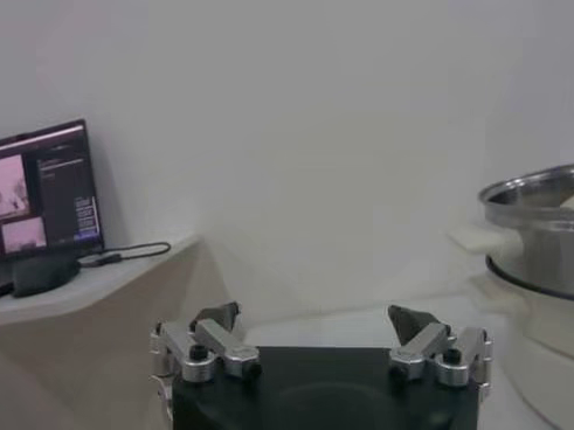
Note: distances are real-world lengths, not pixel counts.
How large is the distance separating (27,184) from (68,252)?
170 mm

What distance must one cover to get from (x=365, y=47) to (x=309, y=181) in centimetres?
25.0

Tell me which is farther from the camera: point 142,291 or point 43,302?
point 142,291

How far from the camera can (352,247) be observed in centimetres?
70.4

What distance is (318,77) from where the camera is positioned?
67.8 centimetres

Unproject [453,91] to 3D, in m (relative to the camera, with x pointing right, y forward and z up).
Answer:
(0.280, 0.636, 0.207)

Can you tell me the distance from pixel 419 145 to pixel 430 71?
0.123 meters

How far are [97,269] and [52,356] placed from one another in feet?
1.449

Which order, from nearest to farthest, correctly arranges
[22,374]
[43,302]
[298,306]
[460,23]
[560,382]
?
[560,382] → [43,302] → [460,23] → [298,306] → [22,374]

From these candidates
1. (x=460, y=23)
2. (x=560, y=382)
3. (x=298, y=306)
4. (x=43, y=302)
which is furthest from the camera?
(x=298, y=306)

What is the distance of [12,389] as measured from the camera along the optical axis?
90.0 cm

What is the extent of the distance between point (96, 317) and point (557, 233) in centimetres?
84.3

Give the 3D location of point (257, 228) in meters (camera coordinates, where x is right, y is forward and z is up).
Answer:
(-0.055, 0.736, -0.026)

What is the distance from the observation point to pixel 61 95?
0.786 metres

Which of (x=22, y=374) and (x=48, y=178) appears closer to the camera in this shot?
(x=48, y=178)

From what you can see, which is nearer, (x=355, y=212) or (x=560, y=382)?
(x=560, y=382)

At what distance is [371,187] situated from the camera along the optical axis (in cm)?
68.4

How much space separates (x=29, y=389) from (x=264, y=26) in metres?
0.940

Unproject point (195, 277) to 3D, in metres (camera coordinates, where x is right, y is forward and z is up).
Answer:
(-0.181, 0.774, -0.125)

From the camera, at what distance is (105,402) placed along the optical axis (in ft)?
2.799

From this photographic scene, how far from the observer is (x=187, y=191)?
29.75 inches

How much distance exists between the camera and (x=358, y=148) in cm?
68.0

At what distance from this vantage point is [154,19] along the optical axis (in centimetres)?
72.6
